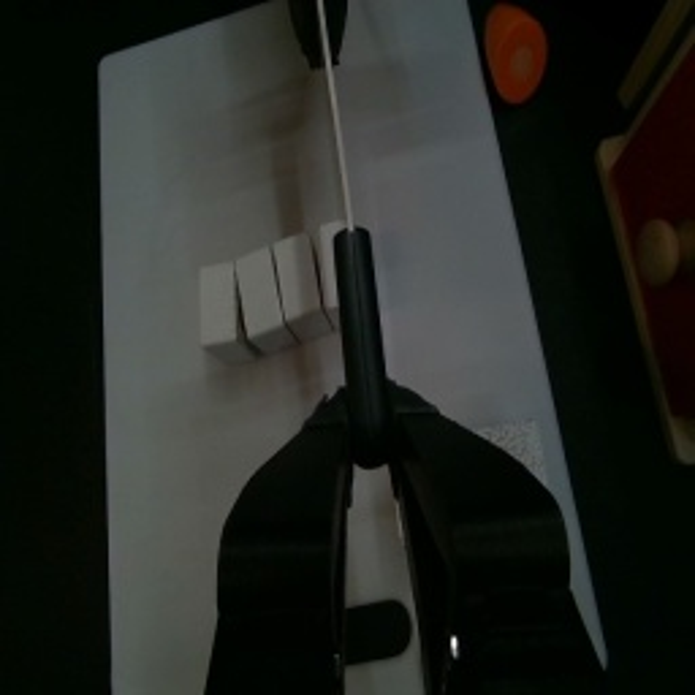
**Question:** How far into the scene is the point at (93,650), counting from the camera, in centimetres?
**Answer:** 23.8cm

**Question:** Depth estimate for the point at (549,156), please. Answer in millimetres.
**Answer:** 262mm

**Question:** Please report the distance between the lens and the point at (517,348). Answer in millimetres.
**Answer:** 240mm

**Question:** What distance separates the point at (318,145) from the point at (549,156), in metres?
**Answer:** 0.147m

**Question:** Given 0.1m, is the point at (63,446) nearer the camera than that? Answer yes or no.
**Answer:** no

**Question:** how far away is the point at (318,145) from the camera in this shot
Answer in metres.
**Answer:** 0.286m

